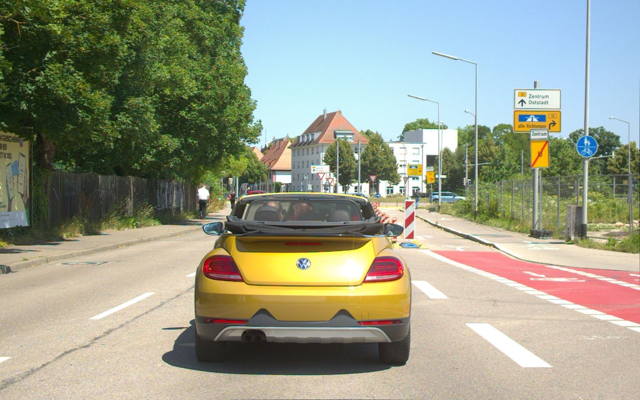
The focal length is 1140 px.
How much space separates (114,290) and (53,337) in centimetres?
559

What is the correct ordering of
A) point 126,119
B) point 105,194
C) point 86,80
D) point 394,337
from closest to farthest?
point 394,337
point 86,80
point 126,119
point 105,194

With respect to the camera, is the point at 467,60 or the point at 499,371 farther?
the point at 467,60

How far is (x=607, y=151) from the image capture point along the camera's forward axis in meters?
31.6

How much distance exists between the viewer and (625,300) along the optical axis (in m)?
16.4

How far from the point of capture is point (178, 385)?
8.97 meters

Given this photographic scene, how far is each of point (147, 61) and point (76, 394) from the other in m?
26.0

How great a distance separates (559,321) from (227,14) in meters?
36.0

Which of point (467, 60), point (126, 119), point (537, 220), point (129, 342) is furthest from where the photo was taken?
point (467, 60)

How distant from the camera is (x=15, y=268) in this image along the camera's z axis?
21427 millimetres

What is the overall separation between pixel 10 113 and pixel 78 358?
56.6 feet

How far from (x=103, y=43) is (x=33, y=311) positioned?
1348cm

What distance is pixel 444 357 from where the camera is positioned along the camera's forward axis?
34.8ft

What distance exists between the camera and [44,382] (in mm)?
9148

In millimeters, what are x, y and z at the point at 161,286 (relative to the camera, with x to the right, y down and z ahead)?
(-2471, 1421, 18052)

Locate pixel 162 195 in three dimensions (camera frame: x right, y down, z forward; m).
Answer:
(-6.77, 0.00, 49.65)

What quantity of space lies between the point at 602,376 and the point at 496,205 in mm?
50065

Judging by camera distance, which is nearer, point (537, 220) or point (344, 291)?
point (344, 291)

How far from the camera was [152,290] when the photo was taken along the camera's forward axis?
17.3m

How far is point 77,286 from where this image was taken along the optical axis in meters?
18.4

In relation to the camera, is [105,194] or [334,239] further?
[105,194]

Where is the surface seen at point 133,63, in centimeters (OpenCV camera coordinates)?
(-499, -358, 3100)

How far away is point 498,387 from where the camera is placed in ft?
29.6
